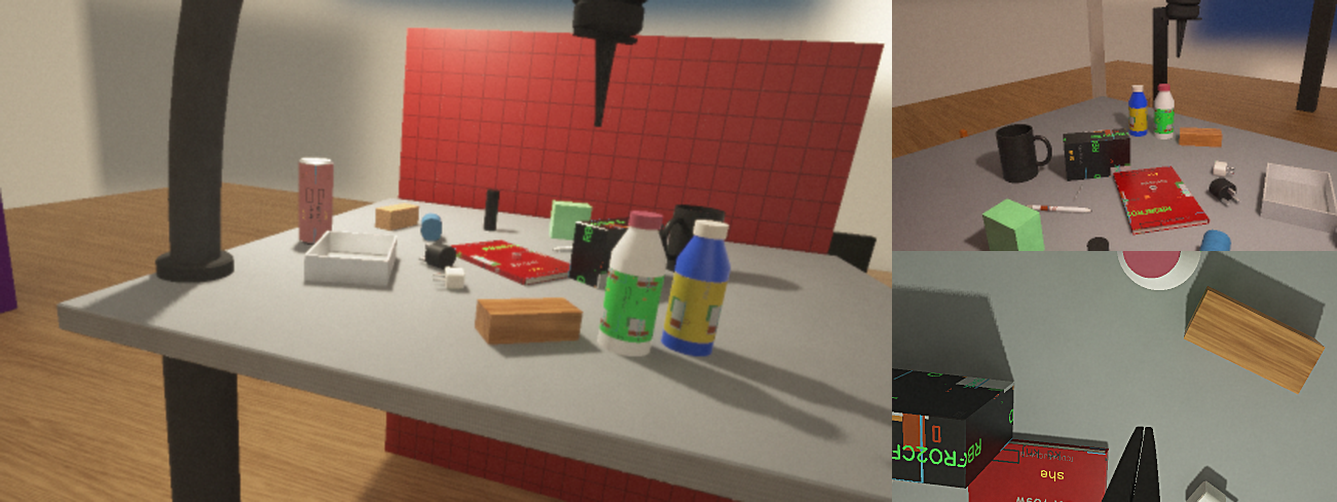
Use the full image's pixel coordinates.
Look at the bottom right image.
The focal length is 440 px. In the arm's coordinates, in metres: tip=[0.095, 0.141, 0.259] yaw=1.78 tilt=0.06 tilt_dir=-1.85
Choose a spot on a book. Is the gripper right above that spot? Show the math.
Book: pixel (1037, 497)
Going straight down, the gripper lands at: (1176, 322)
Offset right in the picture ≈ -0.123 m
Offset up in the picture ≈ -0.168 m
Picture right, in the arm's axes = (cos(yaw), sin(yaw)) = (cos(1.78), sin(1.78)) = (-0.208, 0.978)
Picture up, in the arm's axes = (-sin(yaw), cos(yaw)) = (-0.978, -0.208)
Move = offset right * picture right + offset up * picture up = -0.123 * (-0.208, 0.978) + (-0.168) * (-0.978, -0.208) = (0.190, -0.085) m
New position = tip + move = (0.095, 0.141) + (0.190, -0.085) = (0.285, 0.056) m
Distance to move = sqrt(0.190^2 + (-0.085)^2) = 0.208 m
Lined up (within 0.02 m)? 0.208 >= 0.02, so no
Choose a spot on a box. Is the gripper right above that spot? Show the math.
Box: pixel (924, 425)
Going straight down, the gripper lands at: (1176, 322)
Offset right in the picture ≈ -0.175 m
Offset up in the picture ≈ -0.067 m
Picture right, in the arm's axes = (cos(yaw), sin(yaw)) = (cos(1.78), sin(1.78)) = (-0.208, 0.978)
Picture up, in the arm's axes = (-sin(yaw), cos(yaw)) = (-0.978, -0.208)
Move = offset right * picture right + offset up * picture up = -0.175 * (-0.208, 0.978) + (-0.067) * (-0.978, -0.208) = (0.102, -0.157) m
New position = tip + move = (0.095, 0.141) + (0.102, -0.157) = (0.197, -0.016) m
Distance to move = sqrt(0.102^2 + (-0.157)^2) = 0.187 m
Lined up (within 0.02 m)? 0.187 >= 0.02, so no
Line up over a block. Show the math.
Block: pixel (1253, 339)
Going straight down, the gripper lands at: (1176, 322)
Offset right in the picture ≈ 0.063 m
Offset up in the picture ≈ -0.005 m
Picture right, in the arm's axes = (cos(yaw), sin(yaw)) = (cos(1.78), sin(1.78)) = (-0.208, 0.978)
Picture up, in the arm's axes = (-sin(yaw), cos(yaw)) = (-0.978, -0.208)
Move = offset right * picture right + offset up * picture up = 0.063 * (-0.208, 0.978) + (-0.005) * (-0.978, -0.208) = (-0.008, 0.063) m
New position = tip + move = (0.095, 0.141) + (-0.008, 0.063) = (0.087, 0.204) m
Distance to move = sqrt((-0.008)^2 + 0.063^2) = 0.064 m
Lined up before moving (within 0.02 m)? 0.064 >= 0.02, so no
